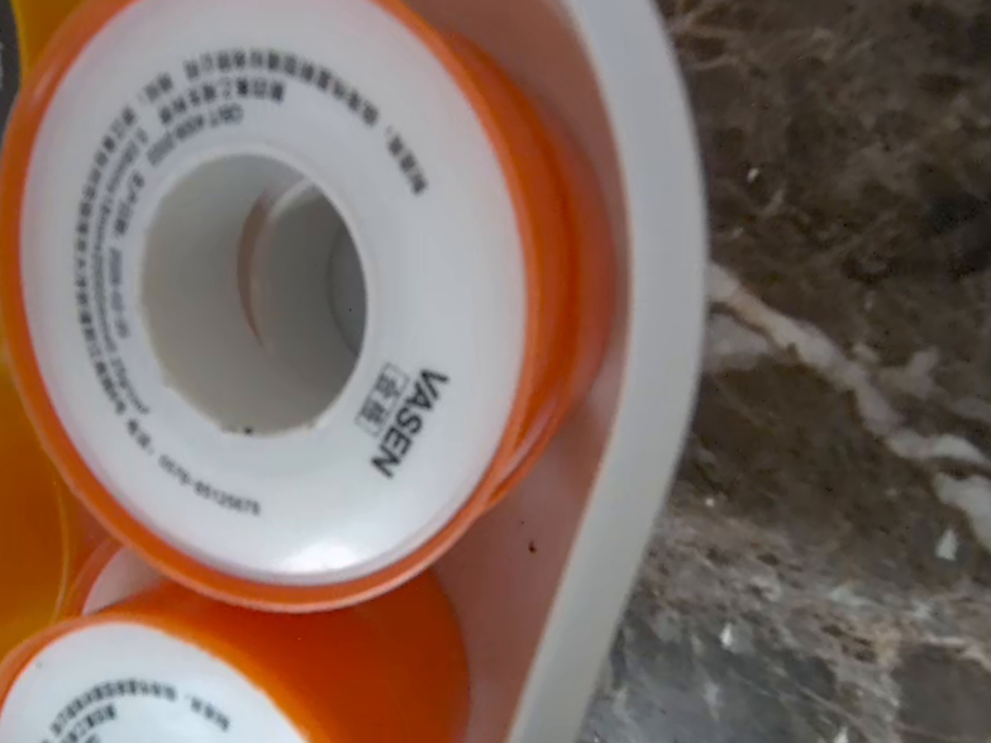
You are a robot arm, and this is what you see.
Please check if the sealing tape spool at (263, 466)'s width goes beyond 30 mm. Yes.
